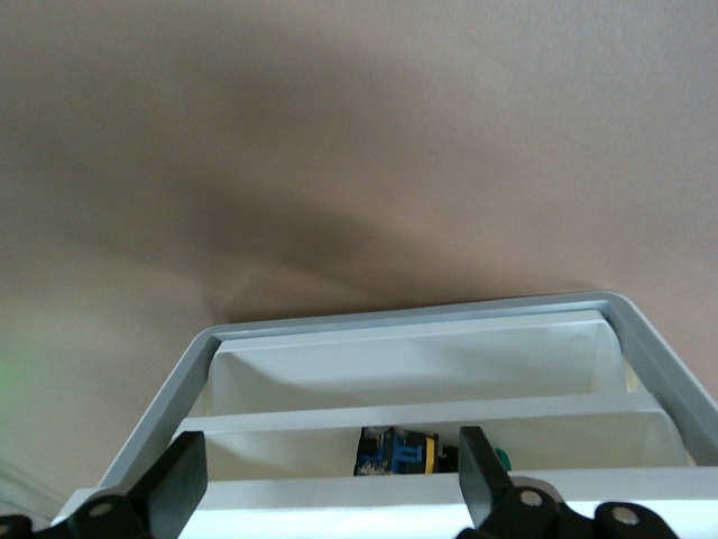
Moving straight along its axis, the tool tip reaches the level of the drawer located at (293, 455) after 7.5 cm.
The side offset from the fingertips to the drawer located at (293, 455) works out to 2.9 cm to the left.
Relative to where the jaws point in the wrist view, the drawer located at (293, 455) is 4.6 cm down.
